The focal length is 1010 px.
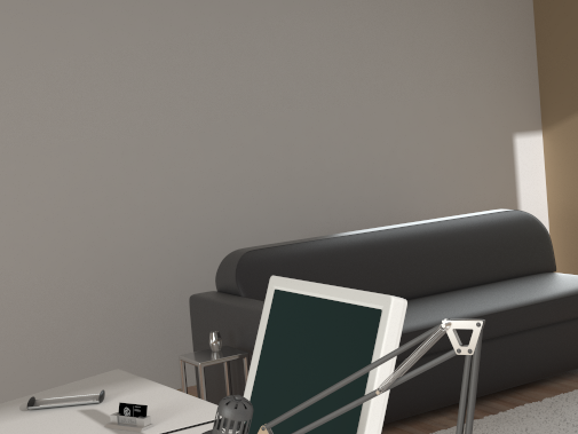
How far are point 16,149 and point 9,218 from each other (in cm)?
36

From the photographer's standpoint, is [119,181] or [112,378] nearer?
[112,378]

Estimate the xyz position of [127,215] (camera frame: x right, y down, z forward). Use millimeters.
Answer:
(-899, -9, 5723)

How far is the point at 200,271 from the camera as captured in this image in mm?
5958

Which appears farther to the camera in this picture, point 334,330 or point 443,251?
point 443,251

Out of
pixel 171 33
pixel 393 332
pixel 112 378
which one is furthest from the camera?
pixel 171 33

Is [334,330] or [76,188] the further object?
[76,188]

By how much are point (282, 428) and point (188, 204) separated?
12.9 ft

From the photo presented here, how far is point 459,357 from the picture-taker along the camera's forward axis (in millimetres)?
4863

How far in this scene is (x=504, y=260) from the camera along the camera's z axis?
5.75 m

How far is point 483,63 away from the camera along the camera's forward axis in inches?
274

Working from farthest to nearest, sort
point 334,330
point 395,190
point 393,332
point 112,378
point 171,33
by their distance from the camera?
point 395,190 → point 171,33 → point 112,378 → point 334,330 → point 393,332

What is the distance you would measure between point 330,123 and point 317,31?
0.58 metres

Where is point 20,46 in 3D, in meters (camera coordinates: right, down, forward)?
(-1.41, -0.90, 5.40)

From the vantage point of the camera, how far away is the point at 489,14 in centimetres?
697

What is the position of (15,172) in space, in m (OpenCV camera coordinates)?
(-1.43, -0.24, 5.41)

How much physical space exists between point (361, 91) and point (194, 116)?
3.89 ft

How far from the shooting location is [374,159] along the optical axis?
6535 millimetres

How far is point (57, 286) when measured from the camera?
5546 millimetres

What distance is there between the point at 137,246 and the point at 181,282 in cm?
34

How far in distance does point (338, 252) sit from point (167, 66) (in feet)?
4.92

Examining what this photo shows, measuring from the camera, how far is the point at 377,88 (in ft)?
21.4

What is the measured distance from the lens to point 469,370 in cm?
145
